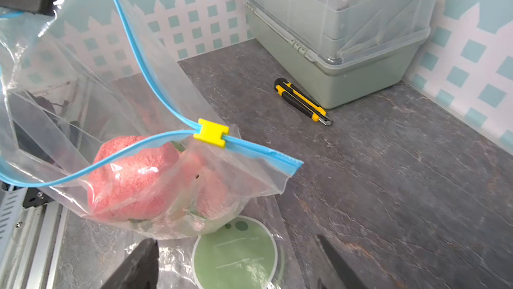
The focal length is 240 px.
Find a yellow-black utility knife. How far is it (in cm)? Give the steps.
Pixel: (289, 92)
Endpoints: (275, 82), (331, 123)
Size in the image = √((331 - 275)² + (123 - 82)²) = 69 px
Physical size ≈ 15.2 cm
Distance from the camera = focal length · physical size / size in the image = 240 · 15.2 / 69 = 52.9 cm
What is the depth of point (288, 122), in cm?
48.7
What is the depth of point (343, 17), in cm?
36.9
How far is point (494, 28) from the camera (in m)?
0.387
